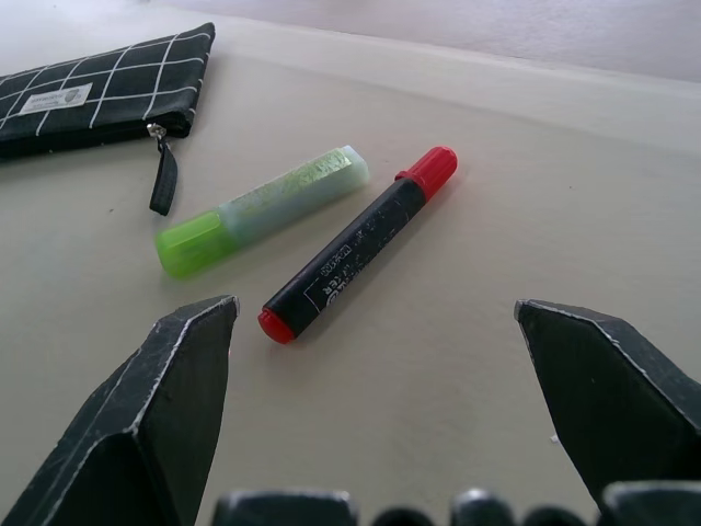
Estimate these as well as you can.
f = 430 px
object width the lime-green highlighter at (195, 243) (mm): 23
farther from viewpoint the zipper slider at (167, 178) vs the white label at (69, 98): white label
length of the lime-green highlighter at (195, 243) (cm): 11.1
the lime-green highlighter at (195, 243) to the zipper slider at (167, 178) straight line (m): 0.067
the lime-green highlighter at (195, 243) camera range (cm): 20.5
